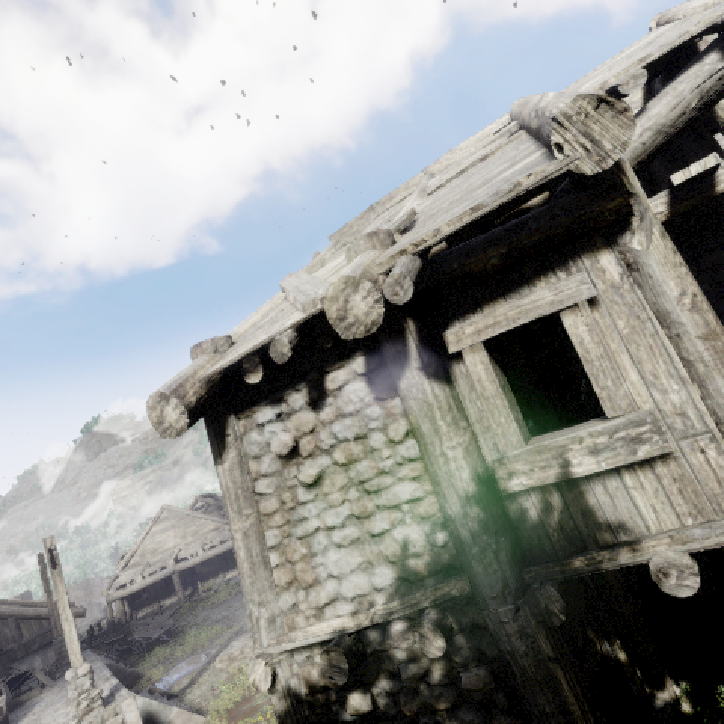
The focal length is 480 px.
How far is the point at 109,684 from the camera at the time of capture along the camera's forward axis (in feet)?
51.8

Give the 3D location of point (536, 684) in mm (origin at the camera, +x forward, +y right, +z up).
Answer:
(4063, 1367, -2509)

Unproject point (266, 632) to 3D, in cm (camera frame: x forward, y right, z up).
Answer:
(537, -102, -283)

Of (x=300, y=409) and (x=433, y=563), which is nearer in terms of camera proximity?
(x=433, y=563)

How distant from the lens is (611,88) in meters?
5.90

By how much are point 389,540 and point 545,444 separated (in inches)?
69.4

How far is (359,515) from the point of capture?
499cm

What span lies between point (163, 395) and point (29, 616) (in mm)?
31511

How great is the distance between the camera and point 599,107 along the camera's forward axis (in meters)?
3.27

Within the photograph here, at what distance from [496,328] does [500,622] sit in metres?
2.44

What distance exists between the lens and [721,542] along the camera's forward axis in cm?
356

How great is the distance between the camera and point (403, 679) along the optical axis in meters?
4.62

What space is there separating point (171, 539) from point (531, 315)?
3774 centimetres

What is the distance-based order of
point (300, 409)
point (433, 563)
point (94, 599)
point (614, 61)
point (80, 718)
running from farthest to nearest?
point (94, 599) > point (80, 718) > point (614, 61) > point (300, 409) > point (433, 563)

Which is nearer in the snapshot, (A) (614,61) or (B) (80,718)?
(A) (614,61)

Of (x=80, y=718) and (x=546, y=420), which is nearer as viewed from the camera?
(x=546, y=420)

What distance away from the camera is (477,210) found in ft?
12.4

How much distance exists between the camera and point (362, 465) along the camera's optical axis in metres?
4.98

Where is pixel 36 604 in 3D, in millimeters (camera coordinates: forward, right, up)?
(32212, -20796, -15311)

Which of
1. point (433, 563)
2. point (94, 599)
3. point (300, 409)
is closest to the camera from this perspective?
point (433, 563)

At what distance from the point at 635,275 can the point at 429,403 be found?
6.59 ft

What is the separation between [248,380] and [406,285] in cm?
233

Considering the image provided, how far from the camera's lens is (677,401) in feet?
12.4
